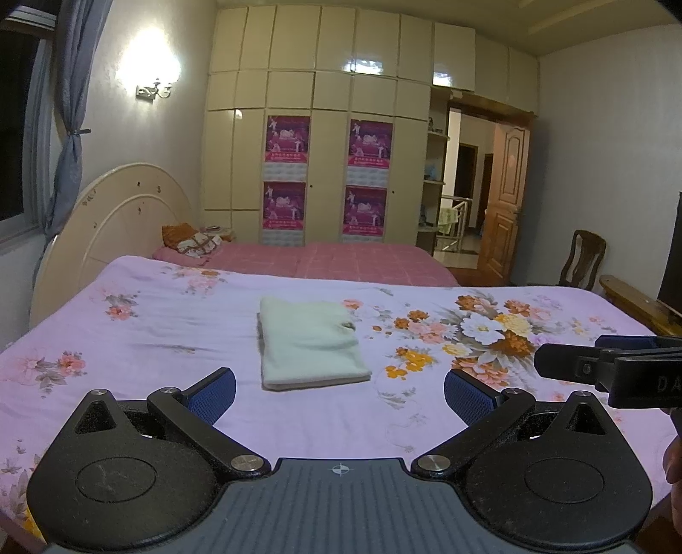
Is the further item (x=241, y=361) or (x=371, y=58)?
(x=371, y=58)

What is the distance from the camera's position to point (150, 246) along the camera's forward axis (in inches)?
68.47

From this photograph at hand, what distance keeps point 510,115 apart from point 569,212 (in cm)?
134.7

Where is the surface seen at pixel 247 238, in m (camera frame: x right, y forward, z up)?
(-0.881, 2.904, 0.552)

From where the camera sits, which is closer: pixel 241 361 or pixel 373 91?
pixel 241 361

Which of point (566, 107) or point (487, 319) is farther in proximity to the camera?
point (566, 107)

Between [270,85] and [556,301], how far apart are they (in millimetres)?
2731

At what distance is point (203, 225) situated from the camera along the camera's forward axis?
2783 millimetres

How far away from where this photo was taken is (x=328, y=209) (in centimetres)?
287.1

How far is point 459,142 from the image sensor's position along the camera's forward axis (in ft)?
18.324

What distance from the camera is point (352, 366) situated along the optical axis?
548 millimetres

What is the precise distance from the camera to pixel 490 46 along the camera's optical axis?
7.330 ft

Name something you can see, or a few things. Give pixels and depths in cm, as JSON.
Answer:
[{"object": "lit wall lamp", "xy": [153, 91], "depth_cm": 136.9}, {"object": "cream wardrobe", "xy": [324, 128], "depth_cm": 255.5}, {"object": "open wooden door", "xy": [505, 213], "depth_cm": 314.9}, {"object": "bed", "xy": [171, 333], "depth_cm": 60.2}, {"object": "pale green garment", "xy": [313, 343], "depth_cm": 58.2}, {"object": "lilac flowered bedspread", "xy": [482, 328], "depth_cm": 74.0}]

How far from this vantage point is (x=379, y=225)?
298.4cm

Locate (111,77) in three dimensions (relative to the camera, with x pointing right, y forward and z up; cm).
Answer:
(-118.1, 101.5, 113.4)

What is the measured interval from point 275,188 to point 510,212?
2468mm

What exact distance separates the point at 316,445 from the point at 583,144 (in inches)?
125.22

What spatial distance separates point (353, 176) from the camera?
276.6cm
